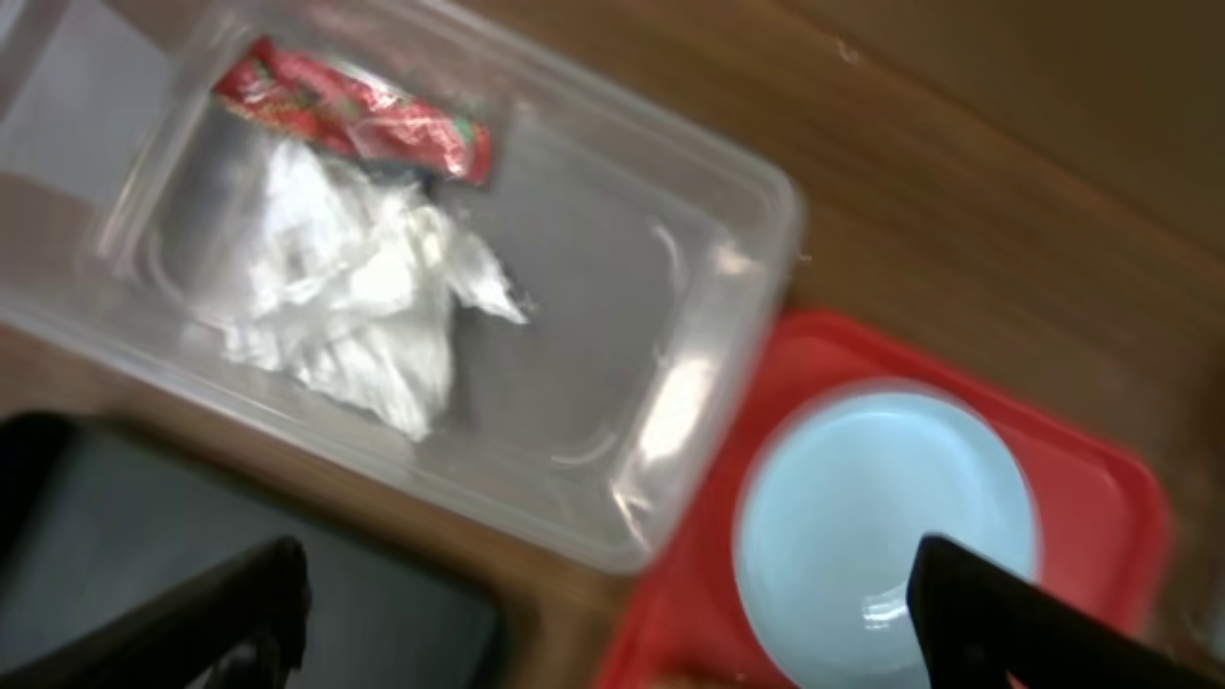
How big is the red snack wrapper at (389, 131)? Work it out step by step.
Physical size ≈ 13.7 cm
Endpoints: (232, 68), (487, 171)
Size in the image = √((487 - 232)² + (171 - 68)²) = 275 px
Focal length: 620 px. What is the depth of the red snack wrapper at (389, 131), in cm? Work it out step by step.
Depth = focal length × physical size / size in the image = 620 × 13.7 / 275 = 30.9 cm
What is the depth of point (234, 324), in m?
0.332
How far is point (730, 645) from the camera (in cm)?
36.3
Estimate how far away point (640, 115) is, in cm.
26.2
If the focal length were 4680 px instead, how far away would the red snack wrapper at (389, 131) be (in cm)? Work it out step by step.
Depth = focal length × physical size / size in the image = 4680 × 13.7 / 275 = 233.1 cm
